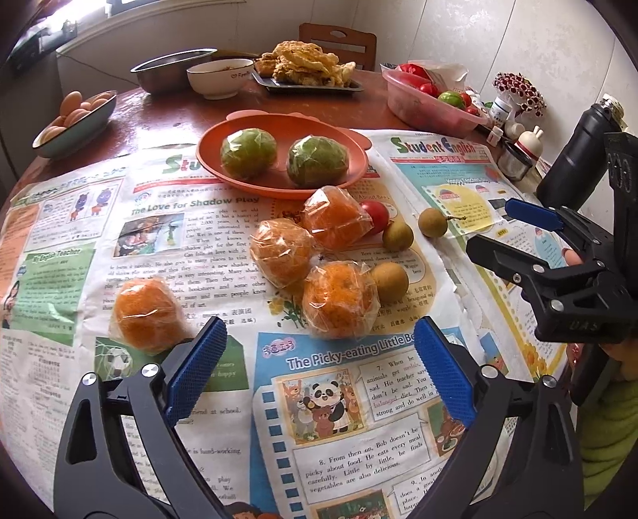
Which is closer: the orange plate seen at <359, 160>, the oranges seen at <339, 300>? oranges
What depth would a depth sensor at the camera report for the newspaper seen at <351, 403>? (Unit: metres) Round it. Just the number. 0.12
Compare the surface at <334, 441> with the surface at <489, 397>: which one is closer to the camera? surface at <489, 397>
Camera distance of the surface at <237, 428>? (Unit: metres) Round it. Just the number. 0.10
